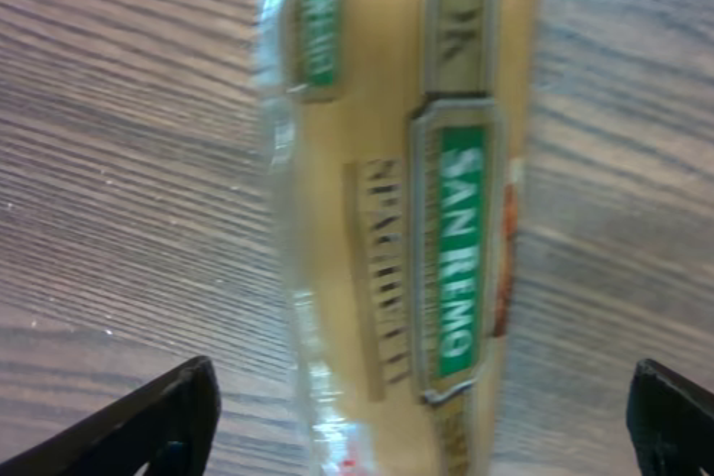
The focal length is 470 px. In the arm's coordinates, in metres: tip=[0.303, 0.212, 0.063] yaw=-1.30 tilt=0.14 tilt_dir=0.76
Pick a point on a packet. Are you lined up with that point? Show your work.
Packet: at (414, 80)
Where the gripper would land: (427, 320)
Offset right in the picture ≈ -0.002 m
Offset up in the picture ≈ 0.059 m
Picture right, in the arm's axes = (cos(yaw), sin(yaw)) = (cos(-1.30), sin(-1.30)) = (0.267, -0.964)
Picture up, in the arm's axes = (-sin(yaw), cos(yaw)) = (0.964, 0.267)
Move = offset right · picture right + offset up · picture up = -0.002 · (0.267, -0.964) + 0.059 · (0.964, 0.267) = (0.056, 0.018) m
New position = tip + move = (0.303, 0.212) + (0.056, 0.018) = (0.359, 0.230) m
Length of the move = √(0.056² + 0.018²) = 0.059 m
Lined up (within 0.02 m)? 0.059 ≥ 0.02, so no
